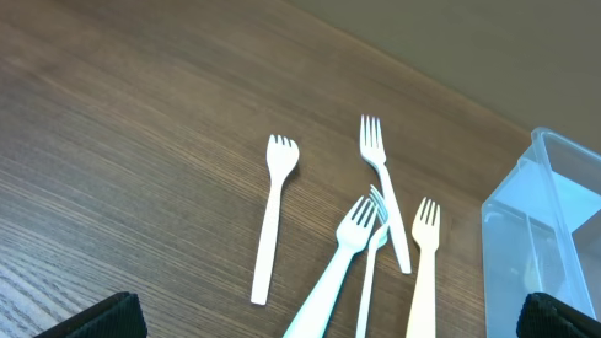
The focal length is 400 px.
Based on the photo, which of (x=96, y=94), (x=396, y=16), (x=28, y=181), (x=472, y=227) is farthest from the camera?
(x=396, y=16)

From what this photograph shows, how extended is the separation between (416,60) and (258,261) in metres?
0.437

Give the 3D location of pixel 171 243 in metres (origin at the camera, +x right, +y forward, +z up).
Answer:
(-0.082, 0.263, -0.048)

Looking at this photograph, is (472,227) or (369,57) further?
(369,57)

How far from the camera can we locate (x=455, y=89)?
0.589 m

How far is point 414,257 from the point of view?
12.59 inches

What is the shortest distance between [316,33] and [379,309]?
409 millimetres

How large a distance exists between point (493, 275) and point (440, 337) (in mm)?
83

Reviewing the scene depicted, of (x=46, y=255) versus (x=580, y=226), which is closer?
(x=46, y=255)

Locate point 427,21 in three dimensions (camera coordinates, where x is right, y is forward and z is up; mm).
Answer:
(179, 550, 209)

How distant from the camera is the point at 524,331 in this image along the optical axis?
0.090m

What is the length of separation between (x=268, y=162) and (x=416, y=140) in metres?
0.197

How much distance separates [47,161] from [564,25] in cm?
58.4

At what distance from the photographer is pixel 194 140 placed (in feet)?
1.099

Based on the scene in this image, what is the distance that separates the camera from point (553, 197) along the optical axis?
271 mm

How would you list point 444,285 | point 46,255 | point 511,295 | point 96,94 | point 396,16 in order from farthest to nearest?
point 396,16 > point 96,94 > point 444,285 > point 511,295 > point 46,255

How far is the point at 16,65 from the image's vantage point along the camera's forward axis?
13.08 inches

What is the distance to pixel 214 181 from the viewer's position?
0.311m

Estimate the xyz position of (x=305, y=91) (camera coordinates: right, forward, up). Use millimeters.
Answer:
(6, 445, 86)

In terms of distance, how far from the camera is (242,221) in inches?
11.50

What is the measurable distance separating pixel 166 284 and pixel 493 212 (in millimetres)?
294

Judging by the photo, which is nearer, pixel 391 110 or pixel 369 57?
pixel 391 110

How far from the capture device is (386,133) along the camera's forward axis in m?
0.440
